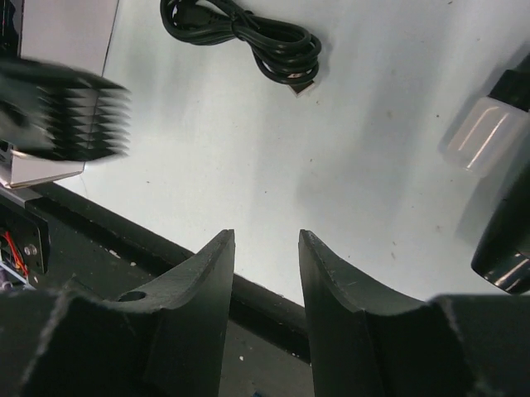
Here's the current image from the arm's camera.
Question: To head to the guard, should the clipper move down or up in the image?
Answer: up

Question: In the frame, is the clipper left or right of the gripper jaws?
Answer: right

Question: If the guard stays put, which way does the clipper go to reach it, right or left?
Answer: left

